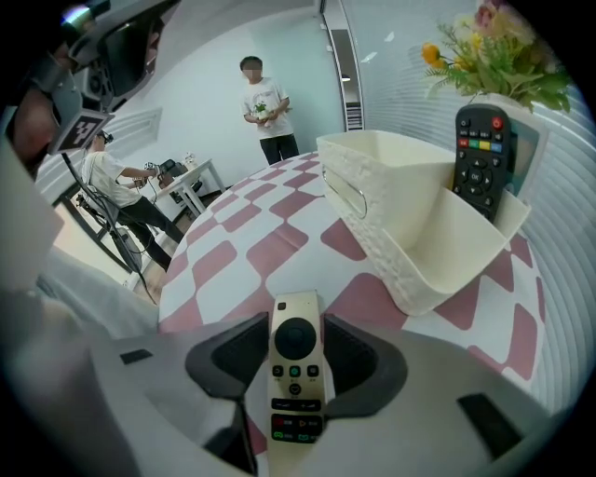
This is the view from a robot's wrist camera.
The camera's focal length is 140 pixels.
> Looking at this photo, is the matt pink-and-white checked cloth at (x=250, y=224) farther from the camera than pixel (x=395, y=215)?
Yes.
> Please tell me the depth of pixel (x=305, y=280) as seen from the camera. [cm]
15 centimetres.
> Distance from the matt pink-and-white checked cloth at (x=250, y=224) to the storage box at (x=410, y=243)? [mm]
251 millimetres.
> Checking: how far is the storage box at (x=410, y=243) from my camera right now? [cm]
13 centimetres.
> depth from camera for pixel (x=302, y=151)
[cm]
189 centimetres.
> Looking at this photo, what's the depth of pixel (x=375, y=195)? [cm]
10 centimetres.
